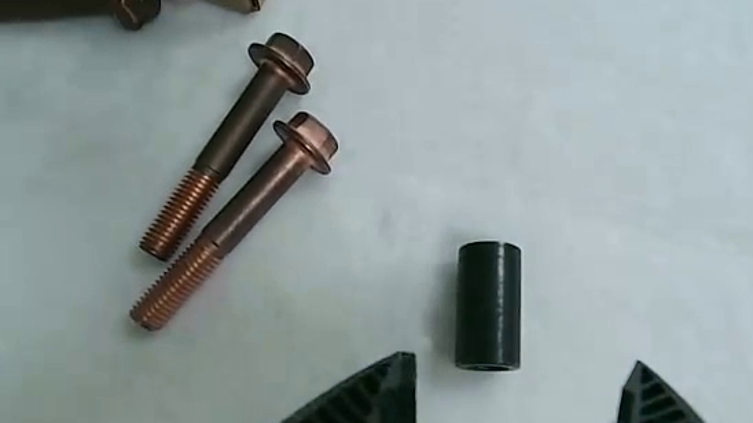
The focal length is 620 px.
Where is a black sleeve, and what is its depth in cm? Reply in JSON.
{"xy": [491, 304], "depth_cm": 16.5}
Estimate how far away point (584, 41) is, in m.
0.205
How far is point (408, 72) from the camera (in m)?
0.197
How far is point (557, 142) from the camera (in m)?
0.195
